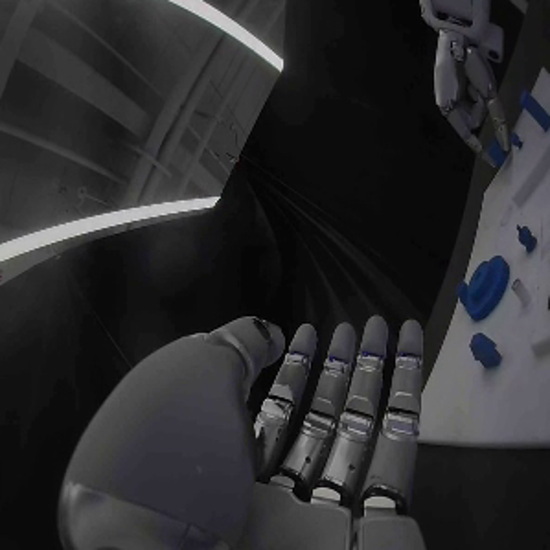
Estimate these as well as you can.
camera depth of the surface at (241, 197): 1635 mm.
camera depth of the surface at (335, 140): 1533 mm.
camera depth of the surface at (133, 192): 2551 mm.
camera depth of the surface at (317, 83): 1566 mm.
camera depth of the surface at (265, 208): 1567 mm.
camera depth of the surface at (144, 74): 1991 mm.
